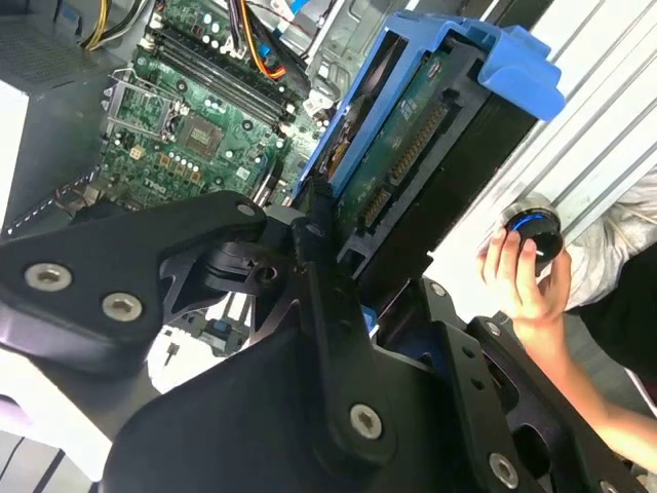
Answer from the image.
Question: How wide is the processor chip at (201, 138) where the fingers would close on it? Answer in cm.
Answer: 3.9 centimeters wide.

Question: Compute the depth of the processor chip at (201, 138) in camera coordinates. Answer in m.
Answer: Roughly 0.438 meters.

